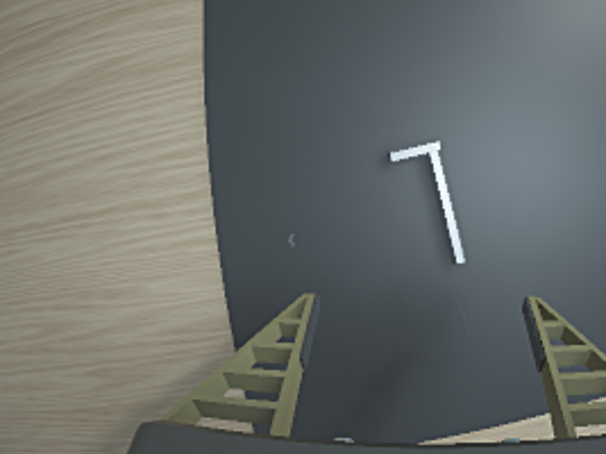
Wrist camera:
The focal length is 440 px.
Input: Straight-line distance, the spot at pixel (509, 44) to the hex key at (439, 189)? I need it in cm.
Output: 7.3
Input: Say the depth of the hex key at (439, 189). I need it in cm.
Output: 16.3
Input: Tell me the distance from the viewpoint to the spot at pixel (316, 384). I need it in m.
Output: 0.176
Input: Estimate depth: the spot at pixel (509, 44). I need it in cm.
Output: 16.1
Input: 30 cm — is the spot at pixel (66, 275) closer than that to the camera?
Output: yes
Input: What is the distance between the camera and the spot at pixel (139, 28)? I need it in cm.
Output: 16.8
